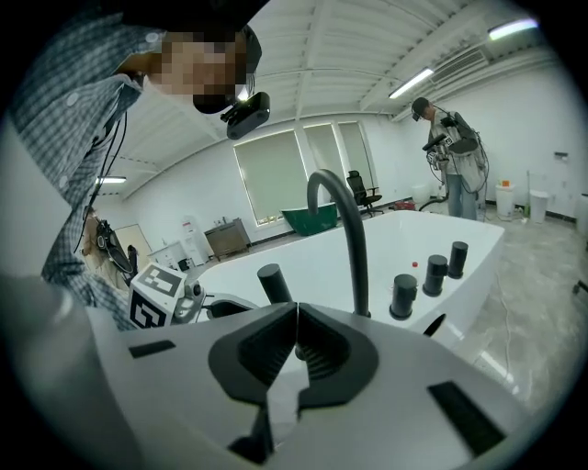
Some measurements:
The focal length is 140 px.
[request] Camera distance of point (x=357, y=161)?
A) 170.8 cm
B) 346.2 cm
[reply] B
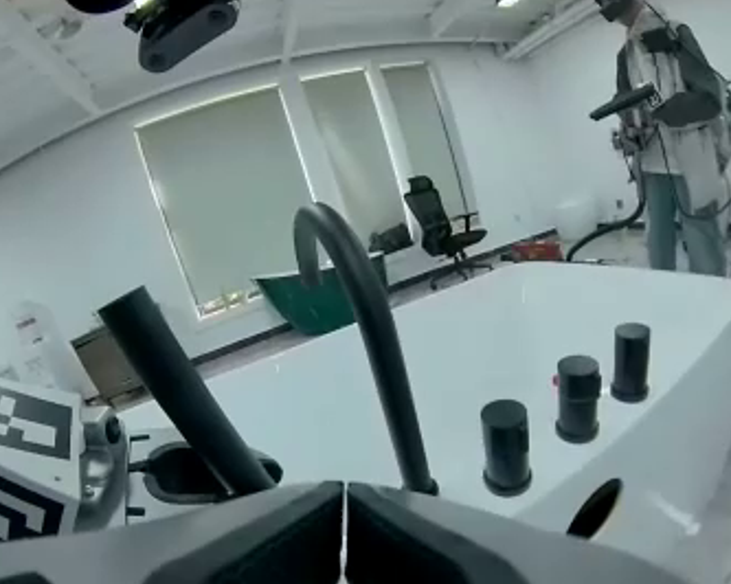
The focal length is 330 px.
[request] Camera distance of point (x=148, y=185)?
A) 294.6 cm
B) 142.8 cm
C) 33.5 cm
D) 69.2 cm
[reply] A
